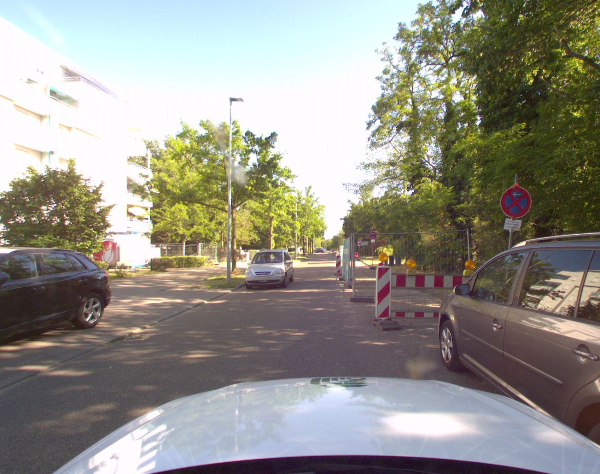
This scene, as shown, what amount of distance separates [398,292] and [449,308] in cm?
780

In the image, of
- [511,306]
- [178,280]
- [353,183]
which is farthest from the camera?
[353,183]

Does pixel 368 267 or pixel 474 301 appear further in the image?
pixel 368 267

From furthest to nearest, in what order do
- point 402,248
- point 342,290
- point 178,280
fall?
point 402,248, point 178,280, point 342,290

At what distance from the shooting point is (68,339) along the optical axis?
21.3 feet

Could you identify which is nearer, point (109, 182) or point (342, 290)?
point (342, 290)

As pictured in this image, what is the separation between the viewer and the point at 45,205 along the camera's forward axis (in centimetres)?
1496

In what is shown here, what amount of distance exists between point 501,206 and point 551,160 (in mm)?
1322

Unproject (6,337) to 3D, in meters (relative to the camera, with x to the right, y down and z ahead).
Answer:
(-4.36, 1.49, 5.58)

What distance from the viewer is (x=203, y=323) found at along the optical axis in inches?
301

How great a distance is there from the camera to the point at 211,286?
49.3 ft

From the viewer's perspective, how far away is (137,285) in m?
15.0

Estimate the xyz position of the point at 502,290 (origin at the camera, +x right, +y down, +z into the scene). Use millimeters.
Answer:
(1890, 485, 2997)

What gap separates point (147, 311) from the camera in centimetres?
910

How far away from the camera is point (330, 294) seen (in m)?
11.4

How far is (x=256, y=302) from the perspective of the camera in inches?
412

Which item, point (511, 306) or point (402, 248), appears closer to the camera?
point (511, 306)

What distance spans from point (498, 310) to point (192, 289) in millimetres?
12732

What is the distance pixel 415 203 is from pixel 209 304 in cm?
1136

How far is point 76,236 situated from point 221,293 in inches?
368

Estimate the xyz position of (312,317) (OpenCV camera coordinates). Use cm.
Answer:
(31, 181, 772)

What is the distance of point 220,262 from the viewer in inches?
1374

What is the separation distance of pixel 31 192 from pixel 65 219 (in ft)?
5.12
